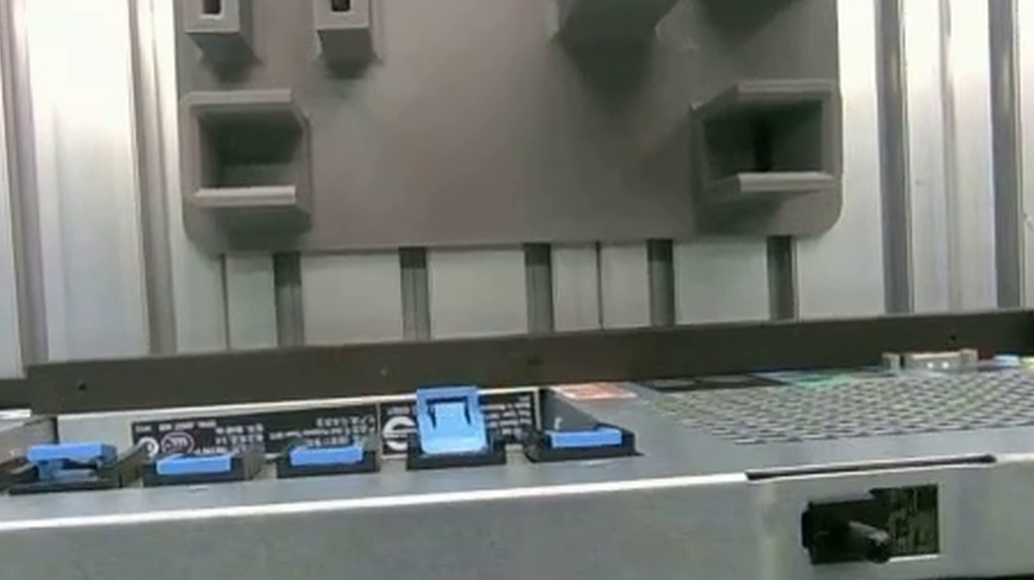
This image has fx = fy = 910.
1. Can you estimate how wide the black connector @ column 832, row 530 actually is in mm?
11
